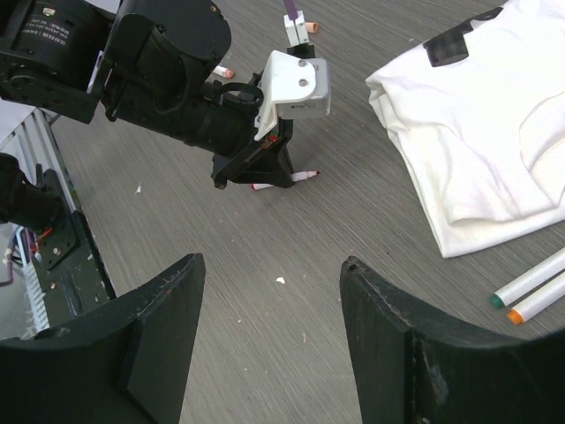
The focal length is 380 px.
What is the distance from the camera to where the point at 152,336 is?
0.089 meters

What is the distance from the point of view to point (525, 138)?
332 millimetres

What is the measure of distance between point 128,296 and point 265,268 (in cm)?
32.3

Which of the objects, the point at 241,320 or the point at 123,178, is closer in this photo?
the point at 241,320

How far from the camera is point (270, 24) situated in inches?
22.63

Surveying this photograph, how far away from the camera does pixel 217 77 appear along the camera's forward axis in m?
0.578

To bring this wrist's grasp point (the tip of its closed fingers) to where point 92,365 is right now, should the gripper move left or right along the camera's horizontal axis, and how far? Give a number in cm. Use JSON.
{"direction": "left", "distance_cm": 2.6}

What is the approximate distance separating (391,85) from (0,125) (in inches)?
31.19

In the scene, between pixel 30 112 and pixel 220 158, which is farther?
pixel 30 112

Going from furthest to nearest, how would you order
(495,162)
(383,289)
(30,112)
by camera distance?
(30,112)
(495,162)
(383,289)

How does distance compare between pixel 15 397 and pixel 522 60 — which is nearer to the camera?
pixel 15 397

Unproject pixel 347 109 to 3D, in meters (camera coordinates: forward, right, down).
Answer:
(0.455, 0.077, -0.122)

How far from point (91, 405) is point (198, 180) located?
0.466m

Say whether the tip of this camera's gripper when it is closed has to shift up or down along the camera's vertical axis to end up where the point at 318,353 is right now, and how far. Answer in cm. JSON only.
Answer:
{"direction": "down", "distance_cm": 11.5}

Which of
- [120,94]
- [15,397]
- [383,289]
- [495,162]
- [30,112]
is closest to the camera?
[15,397]

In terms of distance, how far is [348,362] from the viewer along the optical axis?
346mm

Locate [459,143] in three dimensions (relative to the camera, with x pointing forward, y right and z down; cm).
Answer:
(34.9, 16.1, -6.2)

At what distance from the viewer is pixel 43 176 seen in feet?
2.182

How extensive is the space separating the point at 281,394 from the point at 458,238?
21.8 cm

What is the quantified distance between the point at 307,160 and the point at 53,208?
1.382 ft

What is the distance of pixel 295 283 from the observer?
0.398 meters

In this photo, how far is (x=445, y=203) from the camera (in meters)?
0.343

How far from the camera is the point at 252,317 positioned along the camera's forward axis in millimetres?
404

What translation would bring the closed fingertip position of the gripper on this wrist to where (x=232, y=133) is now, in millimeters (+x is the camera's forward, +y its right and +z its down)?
(188, -39, -89)

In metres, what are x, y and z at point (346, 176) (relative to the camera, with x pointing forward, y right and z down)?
(0.422, 0.070, -0.039)

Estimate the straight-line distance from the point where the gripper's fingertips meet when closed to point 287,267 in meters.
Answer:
0.264

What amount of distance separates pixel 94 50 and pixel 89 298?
359 mm
